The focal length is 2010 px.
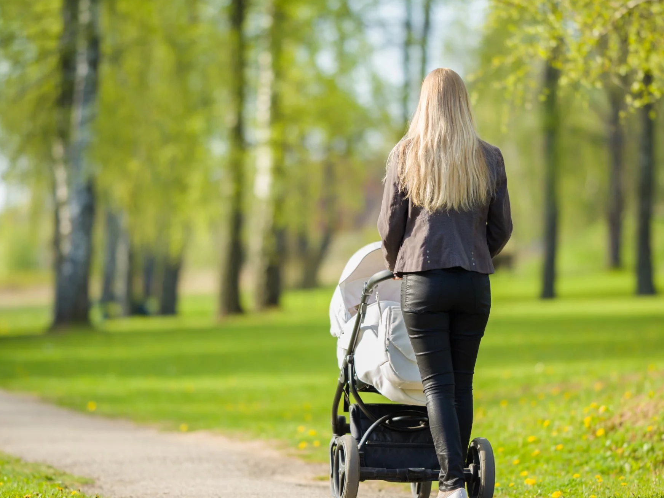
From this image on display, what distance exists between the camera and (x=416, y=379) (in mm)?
11019

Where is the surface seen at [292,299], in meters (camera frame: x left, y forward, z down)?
(1.40, 70.81, 1.79)

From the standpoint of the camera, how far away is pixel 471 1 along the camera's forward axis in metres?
20.4

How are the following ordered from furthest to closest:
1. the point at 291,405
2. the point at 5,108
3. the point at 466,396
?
the point at 5,108 → the point at 291,405 → the point at 466,396

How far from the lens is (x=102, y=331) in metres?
45.9

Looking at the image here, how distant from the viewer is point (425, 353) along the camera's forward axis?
34.5 feet

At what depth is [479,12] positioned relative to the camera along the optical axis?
22.0 metres

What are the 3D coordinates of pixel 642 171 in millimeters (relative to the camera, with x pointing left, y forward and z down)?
(-8840, 57009, -2193)

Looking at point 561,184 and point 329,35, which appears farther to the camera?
point 561,184

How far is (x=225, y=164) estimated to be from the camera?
48931 mm

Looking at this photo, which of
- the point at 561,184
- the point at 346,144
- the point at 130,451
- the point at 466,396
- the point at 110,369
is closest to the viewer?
the point at 466,396

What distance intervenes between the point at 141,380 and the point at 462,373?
64.5ft

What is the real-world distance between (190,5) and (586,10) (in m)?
30.8

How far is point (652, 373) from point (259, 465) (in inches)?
202

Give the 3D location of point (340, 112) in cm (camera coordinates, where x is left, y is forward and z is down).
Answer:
(-20, 4782, -325)

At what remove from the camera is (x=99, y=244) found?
67525 millimetres

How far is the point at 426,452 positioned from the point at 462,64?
54.7 metres

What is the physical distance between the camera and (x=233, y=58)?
155 ft

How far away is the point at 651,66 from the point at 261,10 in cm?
3289

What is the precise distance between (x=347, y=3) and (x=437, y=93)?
37.3 meters

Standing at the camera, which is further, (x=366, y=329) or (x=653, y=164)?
(x=653, y=164)

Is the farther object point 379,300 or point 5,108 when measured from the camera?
point 5,108

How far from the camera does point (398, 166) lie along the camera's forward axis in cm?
1051
